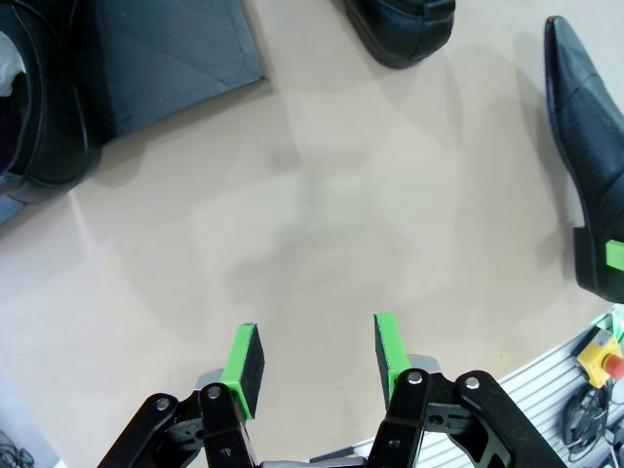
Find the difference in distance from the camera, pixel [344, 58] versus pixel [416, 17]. 3.3 inches.
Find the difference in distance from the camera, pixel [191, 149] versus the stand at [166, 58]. 3.0 inches.
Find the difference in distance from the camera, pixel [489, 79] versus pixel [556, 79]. 2.6 inches.
